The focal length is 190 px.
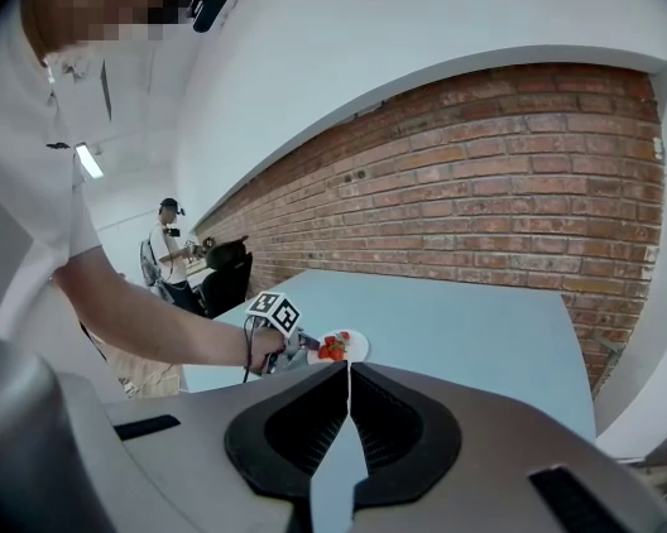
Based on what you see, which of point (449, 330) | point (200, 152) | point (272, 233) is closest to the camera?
point (449, 330)

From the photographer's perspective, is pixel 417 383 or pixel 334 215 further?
pixel 334 215

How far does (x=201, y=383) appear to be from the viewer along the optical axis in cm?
43.1

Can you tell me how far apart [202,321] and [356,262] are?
2.336 feet

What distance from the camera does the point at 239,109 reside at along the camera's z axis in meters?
0.916

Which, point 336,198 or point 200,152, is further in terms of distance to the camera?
point 200,152

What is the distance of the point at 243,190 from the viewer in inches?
57.48

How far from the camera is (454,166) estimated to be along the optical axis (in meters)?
0.486

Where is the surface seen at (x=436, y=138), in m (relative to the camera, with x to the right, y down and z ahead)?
(0.316, -0.407, 0.486)

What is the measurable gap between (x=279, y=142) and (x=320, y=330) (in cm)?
82.0

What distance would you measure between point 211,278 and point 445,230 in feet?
3.772

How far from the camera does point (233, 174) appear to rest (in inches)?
47.98

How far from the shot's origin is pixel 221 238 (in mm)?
2327

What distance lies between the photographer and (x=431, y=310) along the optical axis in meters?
0.512

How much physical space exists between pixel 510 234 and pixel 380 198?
47.1 cm

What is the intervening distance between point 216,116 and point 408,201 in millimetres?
1583

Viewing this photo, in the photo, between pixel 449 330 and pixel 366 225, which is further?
pixel 366 225

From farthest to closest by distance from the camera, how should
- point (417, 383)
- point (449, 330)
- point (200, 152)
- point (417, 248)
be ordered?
point (200, 152) > point (417, 248) > point (449, 330) > point (417, 383)

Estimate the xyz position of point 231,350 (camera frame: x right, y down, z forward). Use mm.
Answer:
(-178, 144, 299)

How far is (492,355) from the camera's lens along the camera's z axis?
303 mm

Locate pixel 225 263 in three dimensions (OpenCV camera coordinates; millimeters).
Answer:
(-640, -20, 1067)

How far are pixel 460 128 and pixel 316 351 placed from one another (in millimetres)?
753

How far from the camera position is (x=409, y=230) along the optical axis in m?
0.670
